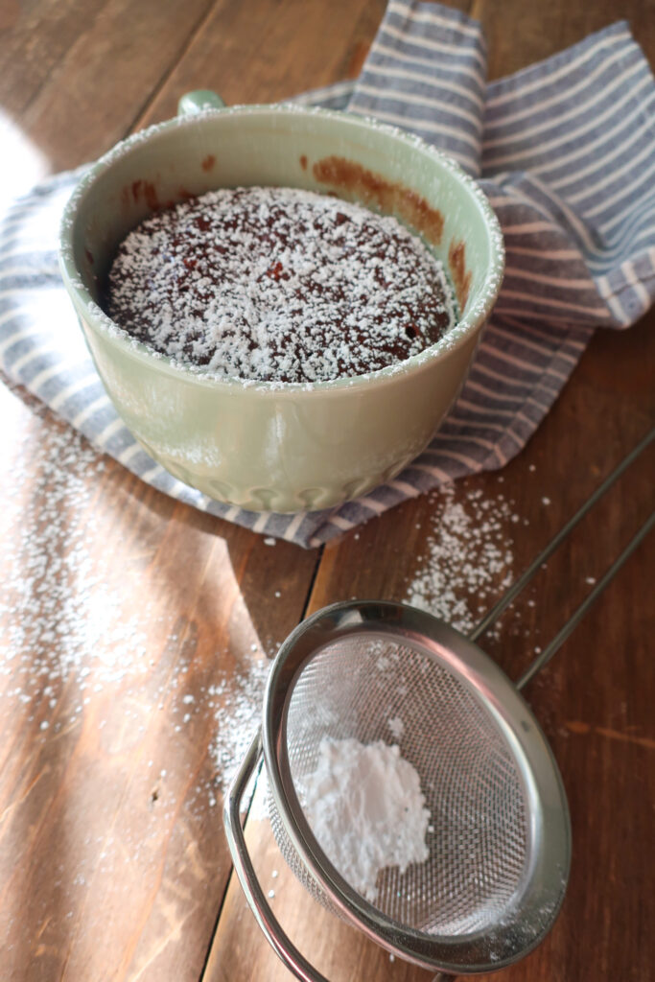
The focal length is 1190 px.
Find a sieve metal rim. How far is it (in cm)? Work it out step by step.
Position in the image: (524, 754)
Opposite edges: (329, 607), (521, 957)
Span in pixels = sqrt((521 - 329)**2 + (957 - 607)**2) = 399 px
True span ~ 9.0 cm
Depth = focal length * true span / span in pixels = 1190 * 9.0 / 399 = 26.8 cm
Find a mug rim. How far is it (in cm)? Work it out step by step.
Position in the image: (279, 385)
Opposite edges: (58, 245), (502, 268)
Span in pixels = sqrt((502 - 58)**2 + (268 - 245)**2) = 445 px
True span ~ 10.1 cm
Depth = focal length * true span / span in pixels = 1190 * 10.1 / 445 = 27.0 cm
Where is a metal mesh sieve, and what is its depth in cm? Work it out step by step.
Position in the image: (452, 765)
Opposite edges: (328, 609), (520, 953)
Span in pixels = sqrt((520 - 328)**2 + (953 - 609)**2) = 394 px
True span ~ 9.2 cm
Depth = focal length * true span / span in pixels = 1190 * 9.2 / 394 = 27.8 cm
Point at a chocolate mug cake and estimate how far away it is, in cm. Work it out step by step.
Position in the image: (278, 285)
Opposite edges: (110, 276), (452, 296)
Span in pixels = sqrt((452 - 110)**2 + (296 - 276)**2) = 343 px
True span ~ 8.4 cm
Depth = focal length * true span / span in pixels = 1190 * 8.4 / 343 = 29.1 cm
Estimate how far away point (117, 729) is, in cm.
27.8
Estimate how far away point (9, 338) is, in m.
0.341
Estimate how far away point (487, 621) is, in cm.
29.8
